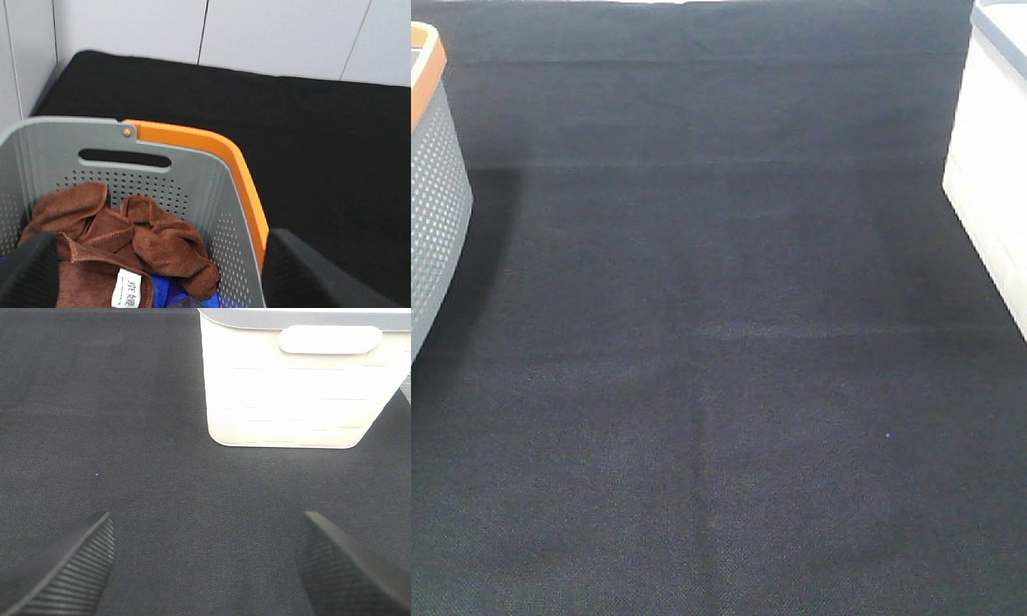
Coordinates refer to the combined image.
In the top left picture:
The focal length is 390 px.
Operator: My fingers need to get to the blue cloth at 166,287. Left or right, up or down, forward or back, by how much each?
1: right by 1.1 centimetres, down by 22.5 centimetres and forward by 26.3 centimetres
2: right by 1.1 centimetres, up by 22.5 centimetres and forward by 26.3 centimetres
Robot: 1
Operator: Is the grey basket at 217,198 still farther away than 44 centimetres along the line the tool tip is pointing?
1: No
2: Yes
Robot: 1
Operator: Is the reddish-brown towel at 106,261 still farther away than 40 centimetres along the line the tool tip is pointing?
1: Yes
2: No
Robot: 2
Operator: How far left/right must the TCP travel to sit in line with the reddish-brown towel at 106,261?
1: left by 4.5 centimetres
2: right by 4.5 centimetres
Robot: 1
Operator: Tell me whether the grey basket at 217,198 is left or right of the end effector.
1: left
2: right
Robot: 2
